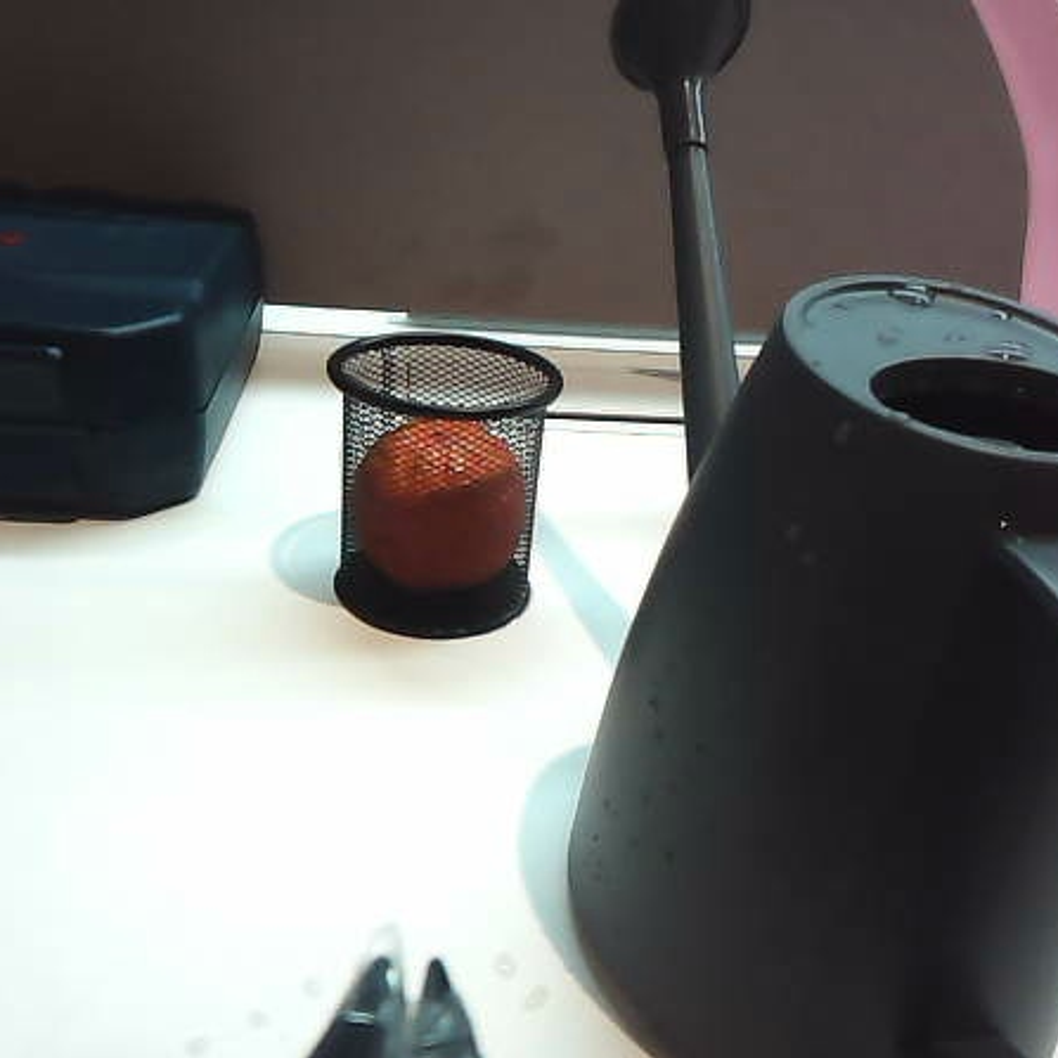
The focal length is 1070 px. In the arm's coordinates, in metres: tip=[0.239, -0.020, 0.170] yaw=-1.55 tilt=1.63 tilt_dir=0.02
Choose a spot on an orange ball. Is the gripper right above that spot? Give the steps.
Orange ball: at (439, 486)
Going straight down, the gripper lands: below the picture
Error right in the picture ≈ -0.016 m
Error up in the picture ≈ 0.306 m
Picture right, in the arm's axes = (cos(yaw), sin(yaw)) = (cos(-1.55), sin(-1.55)) = (0.021, -1.000)
Picture up, in the arm's axes = (-sin(yaw), cos(yaw)) = (1.000, 0.021)
Move = error right × picture right + error up × picture up = -0.016 × (0.021, -1.000) + 0.306 × (1.000, 0.021) = (0.306, 0.022) m
New position = tip + move = (0.239, -0.020) + (0.306, 0.022) = (0.545, 0.002) m
Distance to move = √(0.306² + 0.022²) = 0.307 m
Lined up (within 0.02 m)? 0.307 ≥ 0.02, so no
